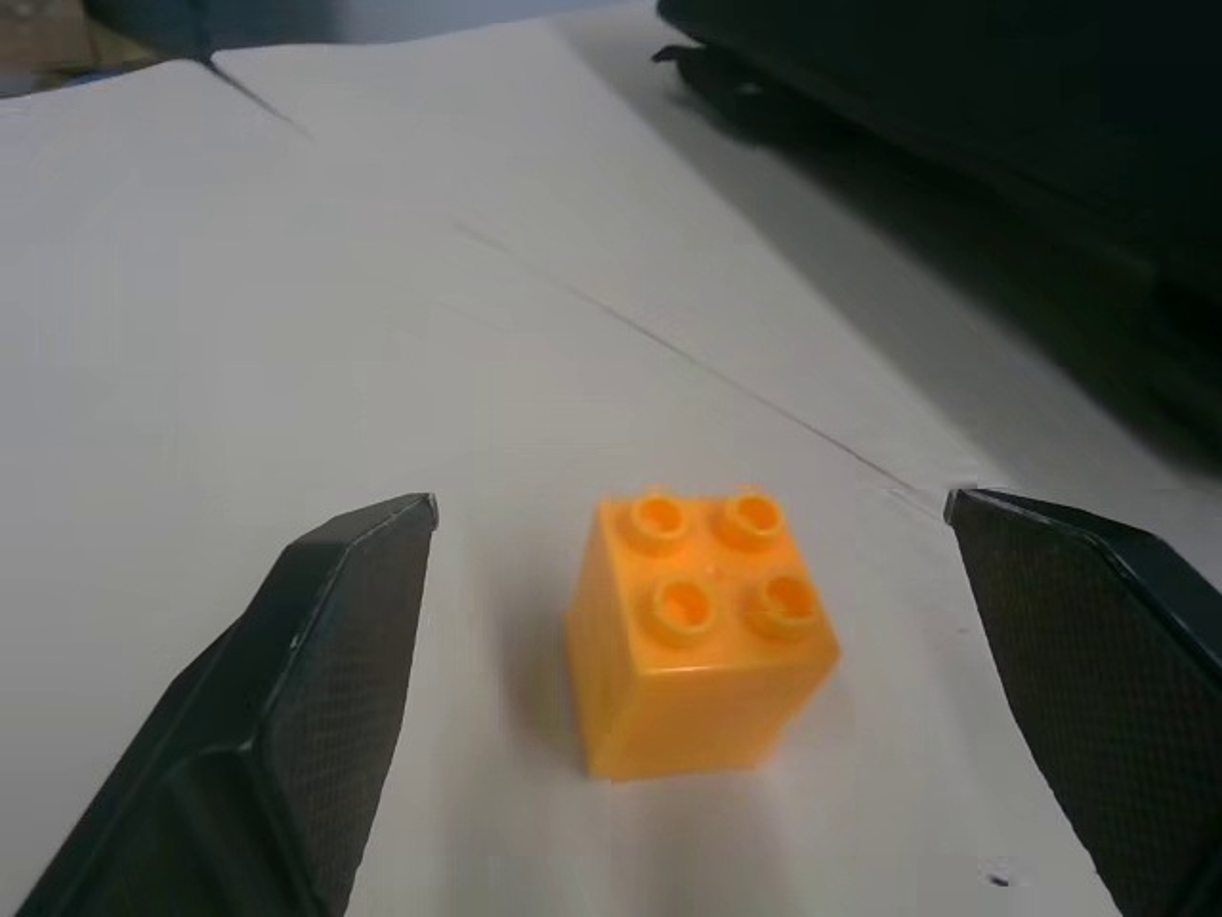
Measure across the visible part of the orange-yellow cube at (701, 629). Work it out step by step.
True span ~ 4.8 cm
Opposite edges: (688, 499), (715, 769)
Span in pixels = sqrt((715 - 688)**2 + (769 - 499)**2) = 271 px
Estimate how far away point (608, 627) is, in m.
0.118
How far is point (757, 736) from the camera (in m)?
0.125
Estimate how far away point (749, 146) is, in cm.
34.8
